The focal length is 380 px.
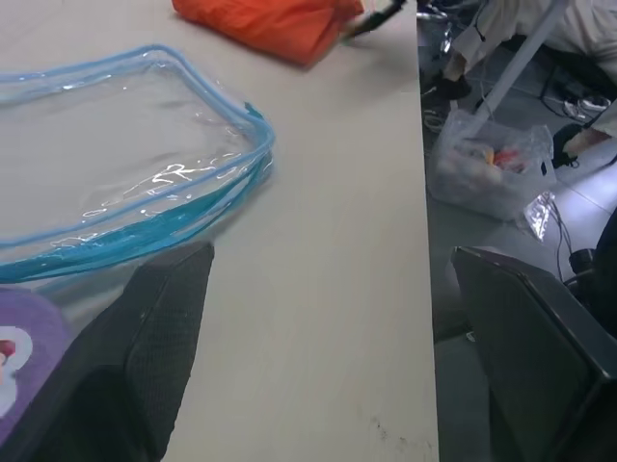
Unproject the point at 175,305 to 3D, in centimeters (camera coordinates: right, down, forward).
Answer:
(-2.5, 1.4, 7.4)

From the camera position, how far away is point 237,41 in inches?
16.17

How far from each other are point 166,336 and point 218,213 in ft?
0.63

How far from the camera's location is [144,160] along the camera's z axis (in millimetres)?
281

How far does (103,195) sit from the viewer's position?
0.827ft

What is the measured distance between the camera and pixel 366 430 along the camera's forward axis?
0.19 meters

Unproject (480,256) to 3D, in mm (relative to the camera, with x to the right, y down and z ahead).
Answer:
(41, 6, 89)

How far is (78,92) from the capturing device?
31.8 cm

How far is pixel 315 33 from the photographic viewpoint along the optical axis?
40.7 centimetres

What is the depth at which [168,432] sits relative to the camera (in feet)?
0.23

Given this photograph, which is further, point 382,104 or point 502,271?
point 382,104

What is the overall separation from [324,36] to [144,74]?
199 mm

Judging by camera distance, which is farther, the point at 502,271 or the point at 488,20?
the point at 488,20

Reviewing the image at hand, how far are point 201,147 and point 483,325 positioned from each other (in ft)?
0.86

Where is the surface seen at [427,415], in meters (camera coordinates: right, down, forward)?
(0.064, 0.098, 0.202)

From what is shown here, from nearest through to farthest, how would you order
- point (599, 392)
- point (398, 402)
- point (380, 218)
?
point (599, 392)
point (398, 402)
point (380, 218)

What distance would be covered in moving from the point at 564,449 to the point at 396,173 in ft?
0.89

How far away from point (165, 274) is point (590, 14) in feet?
4.82

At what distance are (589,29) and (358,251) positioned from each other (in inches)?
51.69

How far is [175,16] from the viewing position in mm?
427

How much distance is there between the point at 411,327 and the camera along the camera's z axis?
231 mm

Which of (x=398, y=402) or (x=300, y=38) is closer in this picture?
(x=398, y=402)

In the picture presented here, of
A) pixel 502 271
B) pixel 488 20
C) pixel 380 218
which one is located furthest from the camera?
pixel 488 20
